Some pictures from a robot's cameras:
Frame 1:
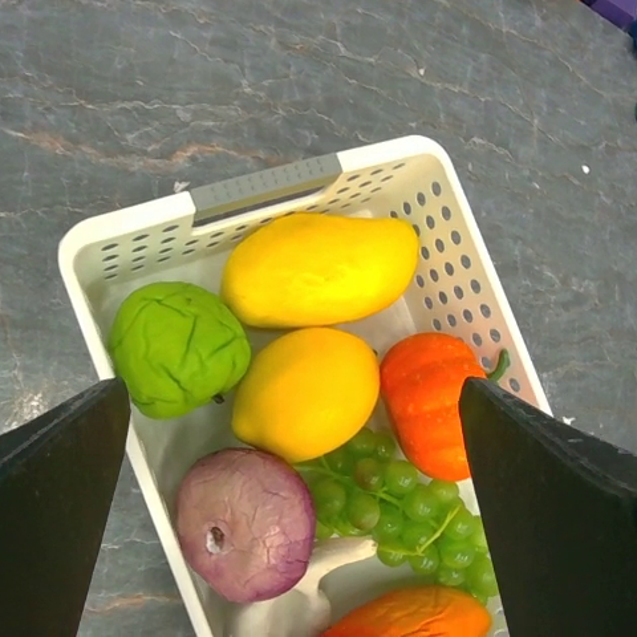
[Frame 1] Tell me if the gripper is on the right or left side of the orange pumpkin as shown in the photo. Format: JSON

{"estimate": "left"}

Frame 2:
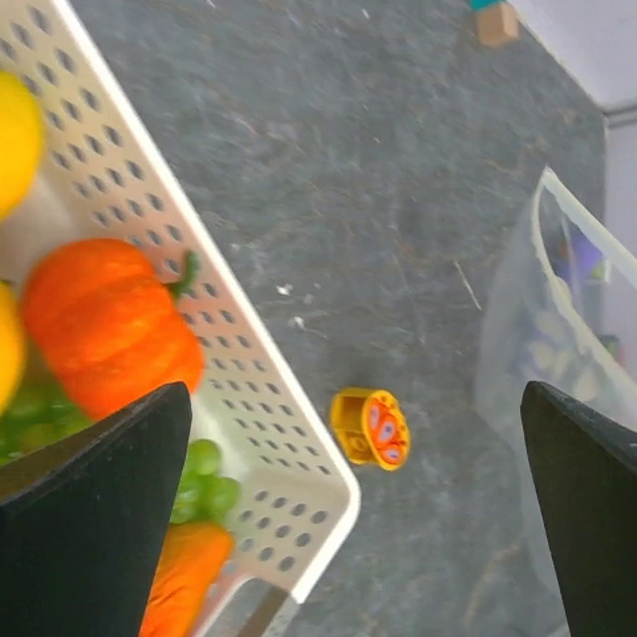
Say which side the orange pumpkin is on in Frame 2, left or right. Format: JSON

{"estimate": "left"}

